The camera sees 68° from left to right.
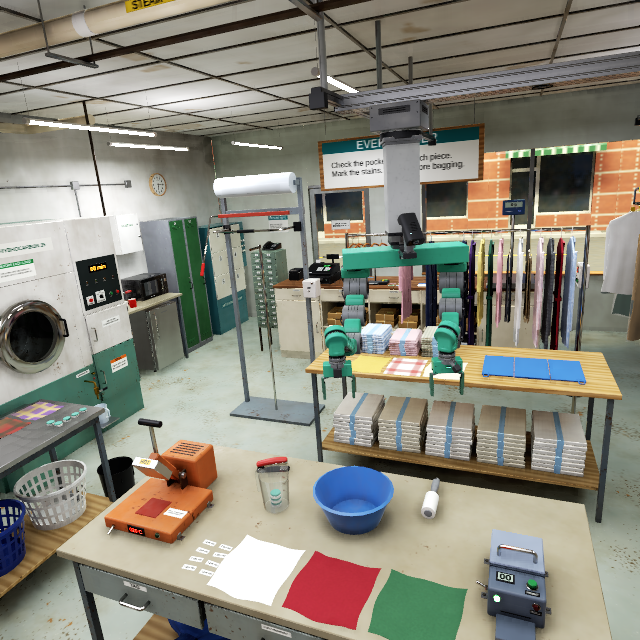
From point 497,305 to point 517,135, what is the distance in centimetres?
346.9

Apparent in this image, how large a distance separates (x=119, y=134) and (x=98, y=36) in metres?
3.524

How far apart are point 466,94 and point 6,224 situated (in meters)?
3.787

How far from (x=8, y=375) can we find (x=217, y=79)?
280.2 centimetres

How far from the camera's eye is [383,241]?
22.896ft

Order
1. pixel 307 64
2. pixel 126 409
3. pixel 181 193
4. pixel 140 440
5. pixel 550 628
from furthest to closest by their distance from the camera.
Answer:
pixel 181 193
pixel 126 409
pixel 140 440
pixel 307 64
pixel 550 628

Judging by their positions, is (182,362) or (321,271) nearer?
(321,271)

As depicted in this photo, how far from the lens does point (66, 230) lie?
3990 mm

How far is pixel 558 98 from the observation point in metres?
5.711

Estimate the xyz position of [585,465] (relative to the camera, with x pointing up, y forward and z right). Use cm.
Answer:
(-94.2, 307.8, 171.9)

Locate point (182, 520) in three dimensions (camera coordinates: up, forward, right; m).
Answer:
(-0.750, 1.777, -0.514)

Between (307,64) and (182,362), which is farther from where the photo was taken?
(182,362)

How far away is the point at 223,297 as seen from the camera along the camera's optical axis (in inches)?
285.47

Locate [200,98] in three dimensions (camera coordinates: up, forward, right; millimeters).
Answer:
(2076, 4456, -1120)

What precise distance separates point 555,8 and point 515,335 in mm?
2076

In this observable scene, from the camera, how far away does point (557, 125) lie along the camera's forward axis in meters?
5.790

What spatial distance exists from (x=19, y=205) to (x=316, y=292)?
311.0cm

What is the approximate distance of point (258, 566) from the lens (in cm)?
159.7

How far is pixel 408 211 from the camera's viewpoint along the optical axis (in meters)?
2.199

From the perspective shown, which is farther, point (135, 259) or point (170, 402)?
point (135, 259)

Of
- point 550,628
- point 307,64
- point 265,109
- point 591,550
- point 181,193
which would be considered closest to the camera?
point 550,628

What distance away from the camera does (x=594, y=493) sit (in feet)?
10.305

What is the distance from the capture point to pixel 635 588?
241.6cm
